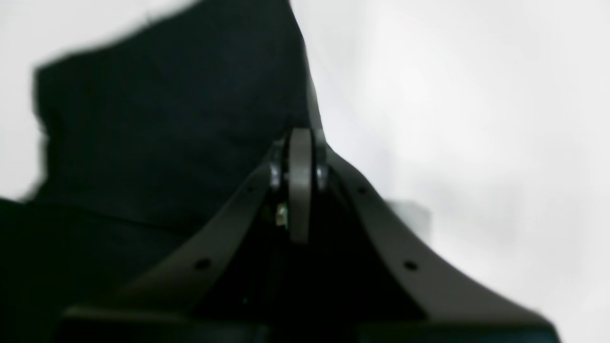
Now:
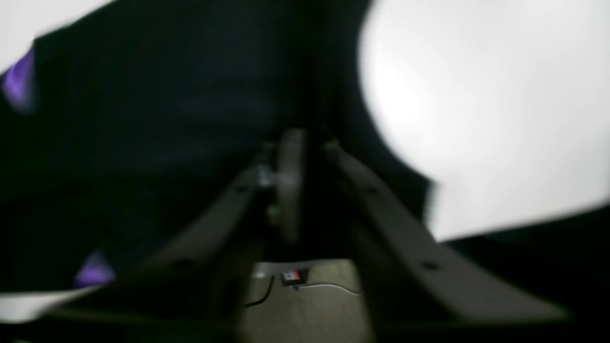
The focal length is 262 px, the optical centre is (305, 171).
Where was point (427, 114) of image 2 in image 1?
out of view
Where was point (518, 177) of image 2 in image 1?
out of view
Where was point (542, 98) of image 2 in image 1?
out of view
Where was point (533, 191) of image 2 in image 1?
out of view
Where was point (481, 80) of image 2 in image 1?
out of view
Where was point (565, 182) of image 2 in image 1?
out of view
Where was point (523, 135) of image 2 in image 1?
out of view
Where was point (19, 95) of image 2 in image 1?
out of view
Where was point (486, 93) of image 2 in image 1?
out of view
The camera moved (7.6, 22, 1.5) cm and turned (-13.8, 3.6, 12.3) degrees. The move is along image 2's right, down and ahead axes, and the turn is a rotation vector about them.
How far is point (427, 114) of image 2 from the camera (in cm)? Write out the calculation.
Match in image 1: out of view, so can't triangulate
Estimated depth ≈ 16.4 cm
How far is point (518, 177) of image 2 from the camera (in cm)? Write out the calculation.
Match in image 1: out of view, so can't triangulate
Estimated depth ≈ 16.8 cm
